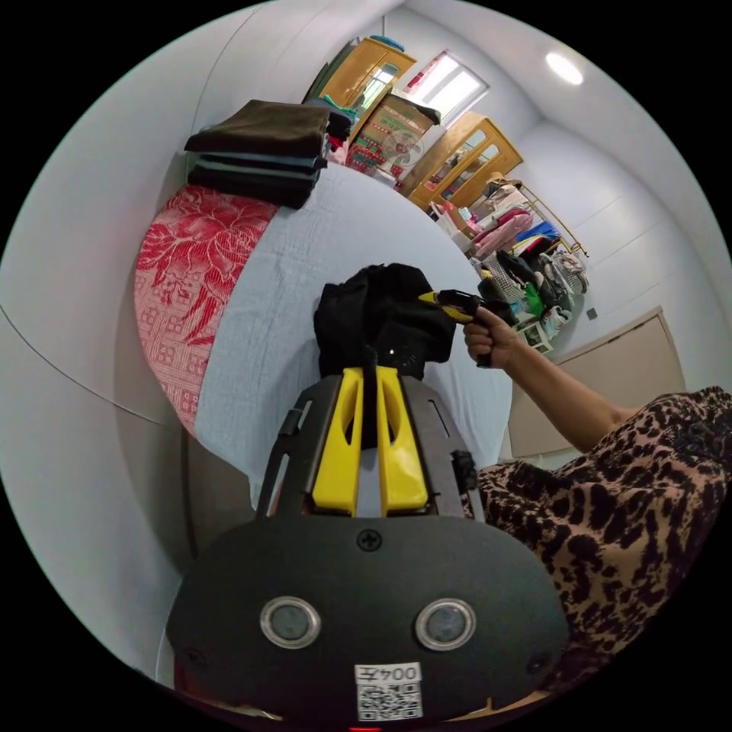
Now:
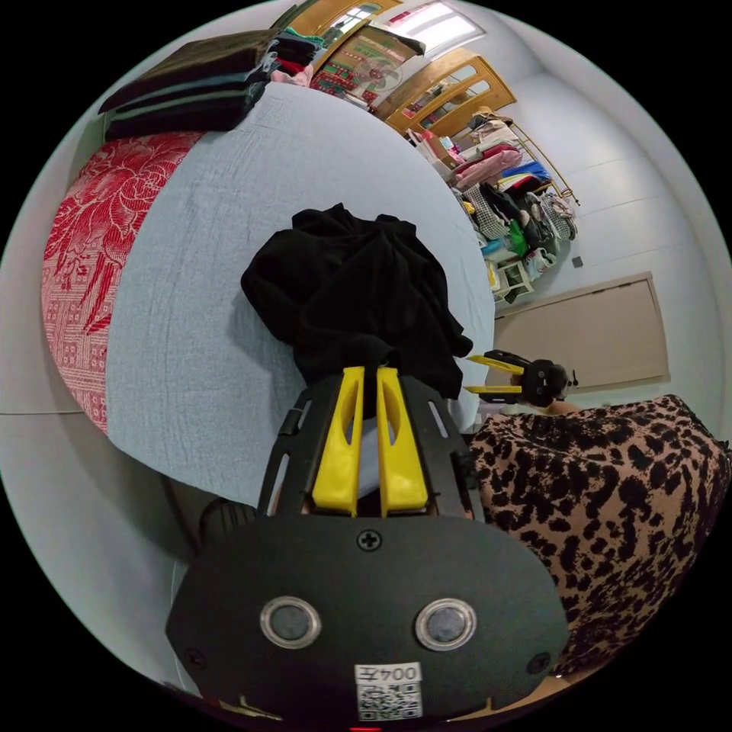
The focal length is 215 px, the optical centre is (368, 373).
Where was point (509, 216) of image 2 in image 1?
[525, 279]
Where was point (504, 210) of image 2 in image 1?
[519, 274]
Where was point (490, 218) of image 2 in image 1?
[507, 283]
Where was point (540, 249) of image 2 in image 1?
[555, 307]
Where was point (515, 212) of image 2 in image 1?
[530, 275]
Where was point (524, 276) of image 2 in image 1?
[543, 335]
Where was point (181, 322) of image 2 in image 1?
[273, 355]
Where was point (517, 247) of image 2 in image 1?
[534, 308]
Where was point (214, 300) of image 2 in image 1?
[299, 344]
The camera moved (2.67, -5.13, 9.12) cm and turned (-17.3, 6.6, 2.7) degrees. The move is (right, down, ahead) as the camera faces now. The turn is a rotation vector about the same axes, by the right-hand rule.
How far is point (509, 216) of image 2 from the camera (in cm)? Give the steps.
Same point in image 1: (525, 279)
Lens distortion: too large to triangulate
Depth by eye ≈ 126.0 cm
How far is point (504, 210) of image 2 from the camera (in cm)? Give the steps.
Same point in image 1: (519, 274)
Lens distortion: too large to triangulate
Depth by eye ≈ 123.1 cm
